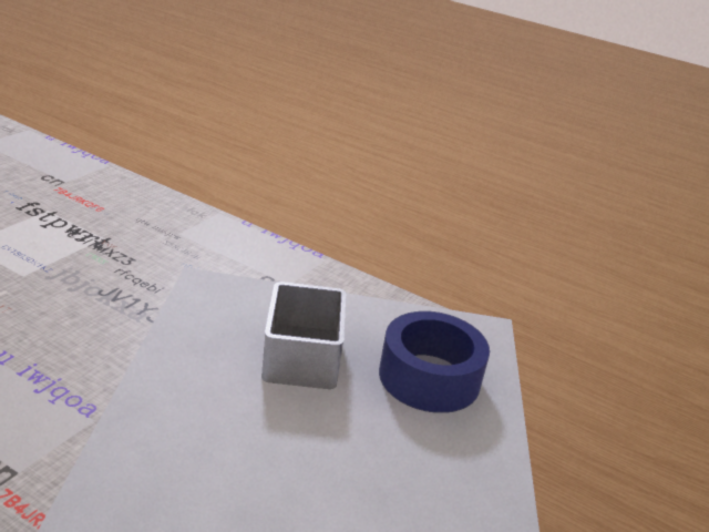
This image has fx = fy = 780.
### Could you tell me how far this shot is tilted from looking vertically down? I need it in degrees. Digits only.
59

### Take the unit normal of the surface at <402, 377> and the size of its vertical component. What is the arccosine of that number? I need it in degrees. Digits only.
90

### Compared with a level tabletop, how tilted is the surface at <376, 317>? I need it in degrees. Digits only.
0

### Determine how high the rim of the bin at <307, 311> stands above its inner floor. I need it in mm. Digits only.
53

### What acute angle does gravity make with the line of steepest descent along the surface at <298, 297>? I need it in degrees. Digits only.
0

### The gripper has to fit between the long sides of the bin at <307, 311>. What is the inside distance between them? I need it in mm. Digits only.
68

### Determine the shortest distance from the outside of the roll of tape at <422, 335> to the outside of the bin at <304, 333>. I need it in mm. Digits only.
43

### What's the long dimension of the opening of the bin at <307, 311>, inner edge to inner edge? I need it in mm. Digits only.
90

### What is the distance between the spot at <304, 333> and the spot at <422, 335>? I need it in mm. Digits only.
129

